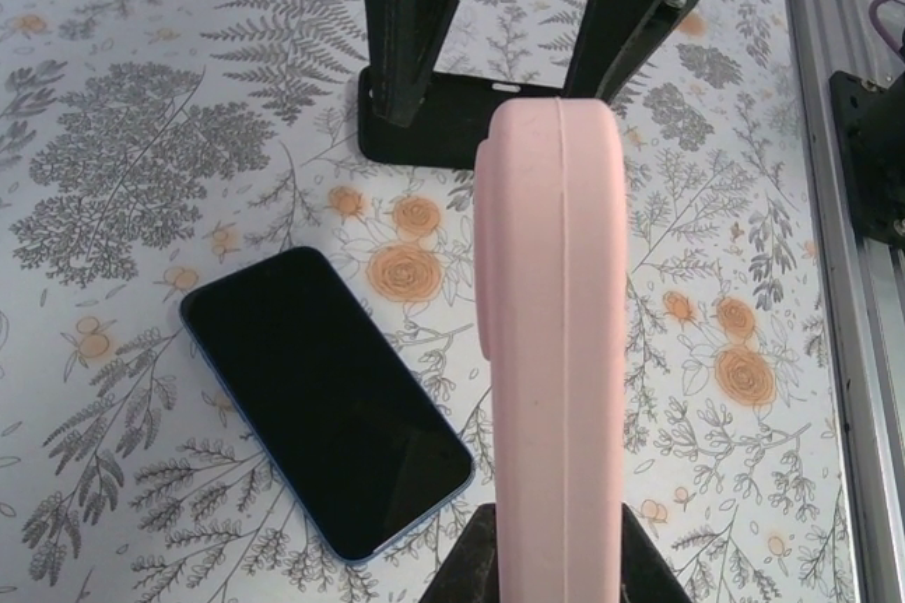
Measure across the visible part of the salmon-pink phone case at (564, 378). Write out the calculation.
Real size: about 1.2 cm
Edge pixels: (493, 378), (621, 378)
Apparent size = 621 - 493 = 128 px
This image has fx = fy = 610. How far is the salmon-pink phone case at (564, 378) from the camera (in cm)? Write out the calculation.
Distance = focal length * real size / apparent size = 610 * 1.2 / 128 = 5.7 cm
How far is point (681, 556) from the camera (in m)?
0.289
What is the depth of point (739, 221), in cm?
42.5
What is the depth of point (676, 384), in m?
0.340
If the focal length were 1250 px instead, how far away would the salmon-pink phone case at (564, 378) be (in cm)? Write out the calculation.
Distance = focal length * real size / apparent size = 1250 * 1.2 / 128 = 11.7 cm
